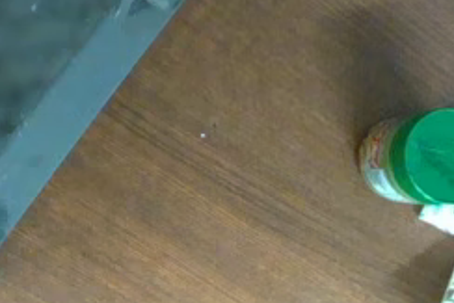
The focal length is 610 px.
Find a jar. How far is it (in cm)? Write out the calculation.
Location: (425, 155)
Endpoints: (418, 117), (435, 203)
Size in pixels = sqrt((435 - 418)**2 + (203 - 117)**2) = 88 px
Physical size ~ 5.9 cm
Depth = focal length * physical size / size in pixels = 610 * 5.9 / 88 = 40.9 cm
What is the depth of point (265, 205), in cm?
47.0
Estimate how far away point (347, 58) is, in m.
0.49
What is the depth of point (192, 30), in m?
0.47
